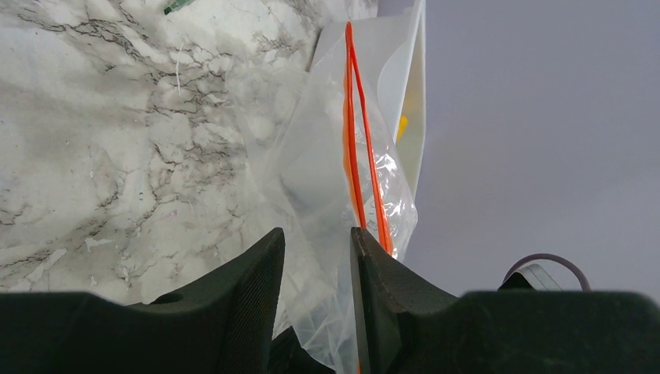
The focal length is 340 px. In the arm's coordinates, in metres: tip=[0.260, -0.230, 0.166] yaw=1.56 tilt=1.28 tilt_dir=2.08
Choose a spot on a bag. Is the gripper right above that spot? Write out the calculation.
Bag: at (324, 160)
Where the gripper would land: (69, 190)
Gap right in the picture ≈ 0.252 m
Gap up in the picture ≈ -0.045 m (measured in the arm's xy plane; from this camera angle, the point appears above the landing spot)
Picture right, in the arm's axes = (cos(yaw), sin(yaw)) = (cos(1.56), sin(1.56)) = (0.011, 1.000)
Picture up, in the arm's axes = (-sin(yaw), cos(yaw)) = (-1.000, 0.011)
Move = gap right × picture right + gap up × picture up = 0.252 × (0.011, 1.000) + (-0.045) × (-1.000, 0.011) = (0.048, 0.252) m
New position = tip + move = (0.260, -0.230) + (0.048, 0.252) = (0.308, 0.022) m
Length of the move = √(0.048² + 0.252²) = 0.257 m
Lined up (within 0.02 m)? 0.257 ≥ 0.02, so no
